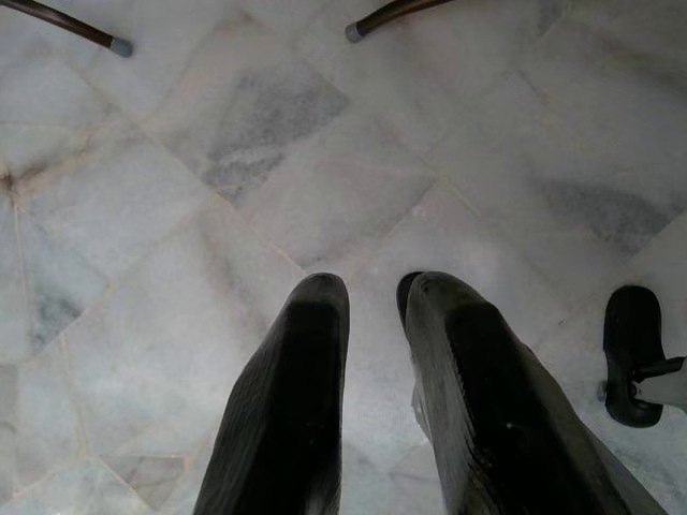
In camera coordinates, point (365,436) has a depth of 67.3 cm.
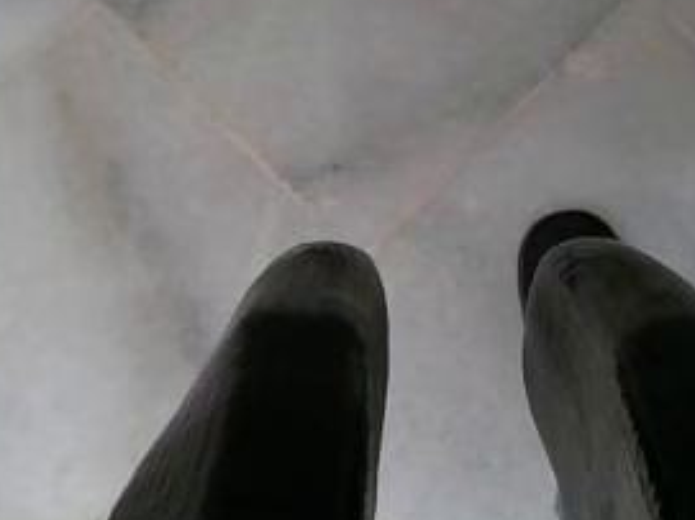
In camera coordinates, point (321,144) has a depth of 67.9 cm.
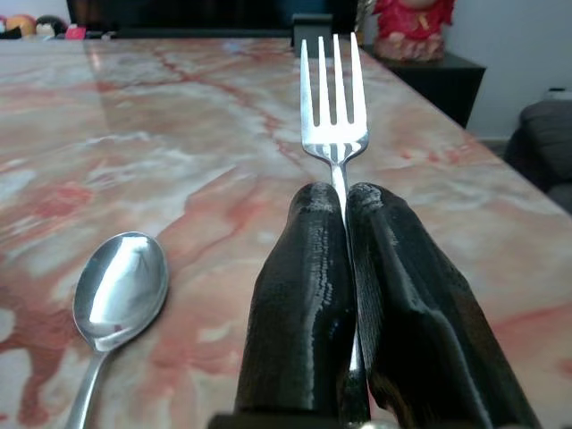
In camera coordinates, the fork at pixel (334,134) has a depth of 12.8 cm.
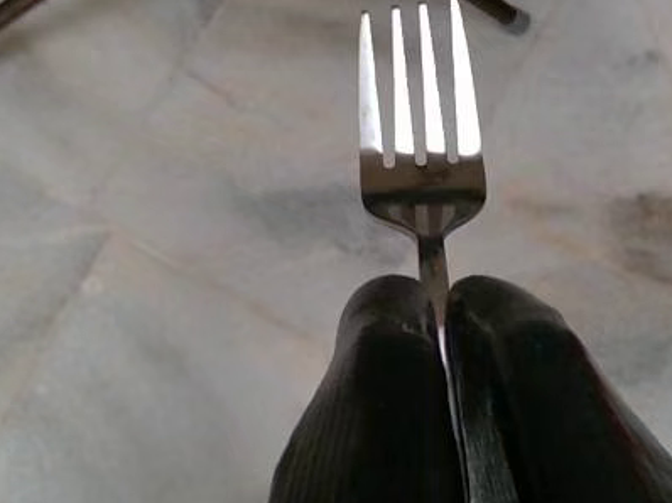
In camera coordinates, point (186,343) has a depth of 68.0 cm.
